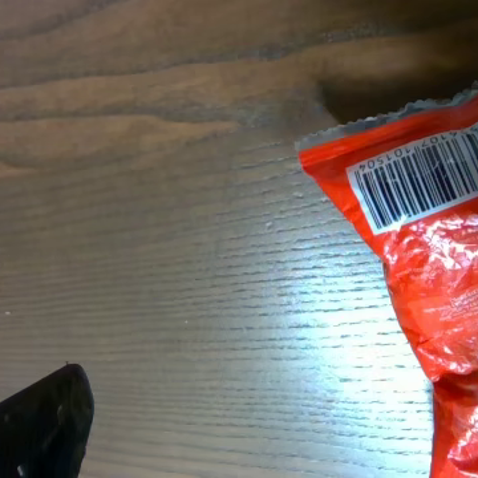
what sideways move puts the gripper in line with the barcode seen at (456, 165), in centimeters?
right 4.1 cm

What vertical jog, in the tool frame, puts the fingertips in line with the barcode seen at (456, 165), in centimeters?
up 4.2 cm

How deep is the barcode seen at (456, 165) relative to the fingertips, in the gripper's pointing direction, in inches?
1.5 in

